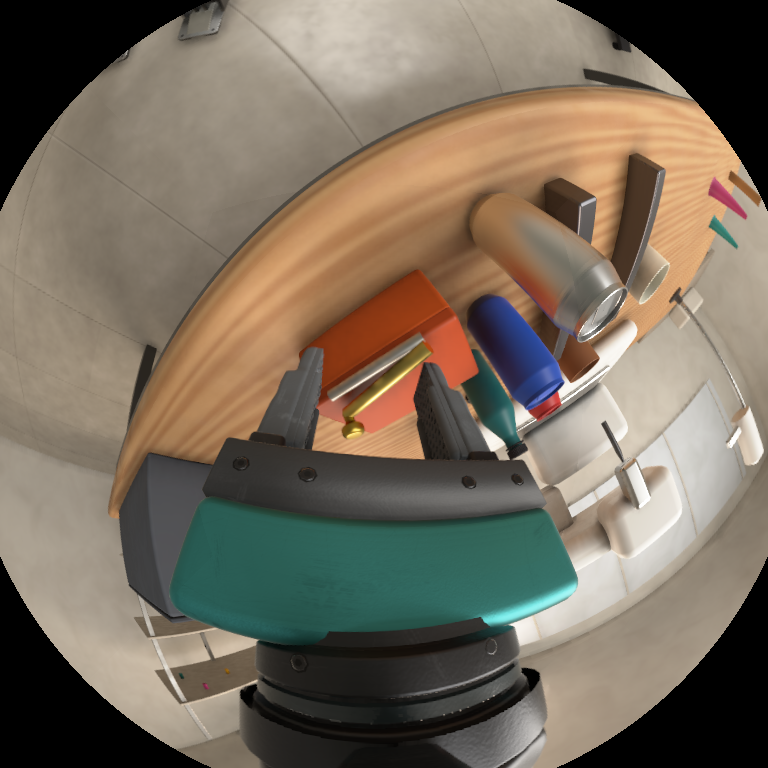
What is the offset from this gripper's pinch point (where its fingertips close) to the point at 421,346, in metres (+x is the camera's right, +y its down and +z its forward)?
(0.029, -0.016, -0.013)

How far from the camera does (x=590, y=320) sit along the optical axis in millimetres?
100

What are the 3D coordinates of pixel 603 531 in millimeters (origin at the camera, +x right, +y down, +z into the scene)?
(581, 390, 409)

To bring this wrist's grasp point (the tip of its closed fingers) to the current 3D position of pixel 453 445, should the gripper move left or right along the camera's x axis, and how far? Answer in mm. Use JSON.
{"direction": "right", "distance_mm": 34}

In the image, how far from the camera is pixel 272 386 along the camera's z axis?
9.01 inches

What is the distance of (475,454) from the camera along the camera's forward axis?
0.086 meters

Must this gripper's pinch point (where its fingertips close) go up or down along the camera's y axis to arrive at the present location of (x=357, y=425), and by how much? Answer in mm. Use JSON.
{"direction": "down", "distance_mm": 33}

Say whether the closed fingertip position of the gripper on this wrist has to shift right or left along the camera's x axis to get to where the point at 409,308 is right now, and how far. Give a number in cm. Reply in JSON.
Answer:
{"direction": "right", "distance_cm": 2.5}

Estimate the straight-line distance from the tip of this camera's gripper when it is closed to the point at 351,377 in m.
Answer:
0.013

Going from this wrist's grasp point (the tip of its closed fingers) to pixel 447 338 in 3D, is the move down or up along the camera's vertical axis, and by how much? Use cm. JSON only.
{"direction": "up", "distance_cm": 2.4}

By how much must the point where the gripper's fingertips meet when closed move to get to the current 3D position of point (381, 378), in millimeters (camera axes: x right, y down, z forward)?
(6, 2, 3)

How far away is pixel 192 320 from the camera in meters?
0.148

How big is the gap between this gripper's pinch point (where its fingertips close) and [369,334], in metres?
0.034

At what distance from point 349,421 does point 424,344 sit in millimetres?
73

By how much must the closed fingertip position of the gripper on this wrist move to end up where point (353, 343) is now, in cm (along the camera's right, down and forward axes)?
(-1.3, -2.3, 2.2)

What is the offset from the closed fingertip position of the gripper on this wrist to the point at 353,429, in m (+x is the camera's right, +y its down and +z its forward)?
(-0.012, 0.035, 0.010)

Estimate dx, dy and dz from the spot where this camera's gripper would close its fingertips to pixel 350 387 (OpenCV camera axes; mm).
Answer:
(-13, 8, 4)

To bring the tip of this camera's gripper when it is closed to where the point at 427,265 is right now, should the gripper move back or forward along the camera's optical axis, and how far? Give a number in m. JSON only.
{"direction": "forward", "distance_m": 0.022}
